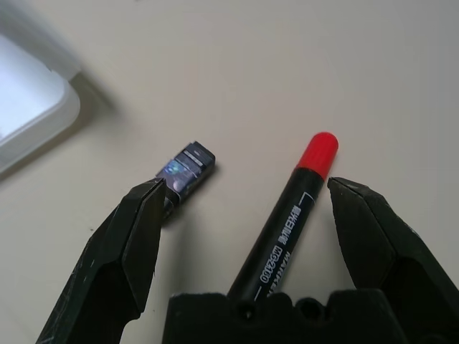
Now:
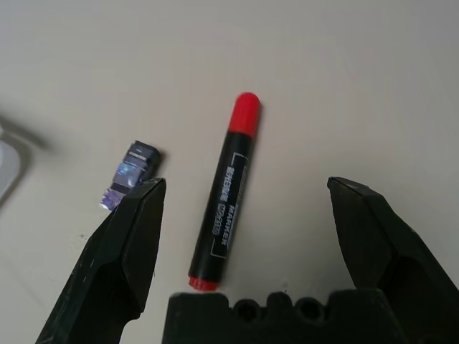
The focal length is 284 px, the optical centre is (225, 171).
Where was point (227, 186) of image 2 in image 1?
[289, 227]
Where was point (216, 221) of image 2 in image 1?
[268, 265]
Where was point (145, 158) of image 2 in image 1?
[201, 164]
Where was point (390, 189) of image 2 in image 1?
out of view
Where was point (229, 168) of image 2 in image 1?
[295, 207]
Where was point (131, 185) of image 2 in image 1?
[176, 188]
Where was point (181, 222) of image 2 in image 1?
[220, 252]
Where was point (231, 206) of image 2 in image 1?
[287, 253]
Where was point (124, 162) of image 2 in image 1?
[175, 160]
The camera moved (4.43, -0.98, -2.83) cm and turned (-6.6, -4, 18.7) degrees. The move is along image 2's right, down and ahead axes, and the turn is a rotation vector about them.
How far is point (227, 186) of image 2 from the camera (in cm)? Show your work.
In image 1: (289, 227)
Lens distortion: small
Without the rotation = (289, 227) rotated by (6.6, 4, -18.7) degrees = (319, 168)
Disparity in x = 319 - 227 = 92 px
Pixels from centre = 319 - 225 = 94 px
Depth = (focal length * move right - pixels from centre * move ahead) / disparity = (284 * 4.43 - 94 * (-2.83)) / 92 = (1258.12 - (-266.02)) / 92 = 1524.14 / 92 = 16.6 cm
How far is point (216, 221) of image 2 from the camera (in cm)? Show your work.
In image 1: (268, 265)
Lens distortion: small
Without the rotation = (268, 265) rotated by (6.6, 4, -18.7) degrees = (309, 210)
Disparity in x = 309 - 216 = 93 px
Pixels from centre = 309 - 225 = 84 px
Depth = (focal length * move right - pixels from centre * move ahead) / disparity = (284 * 4.43 - 84 * (-2.83)) / 93 = (1258.12 - (-237.72)) / 93 = 1495.84 / 93 = 16.1 cm
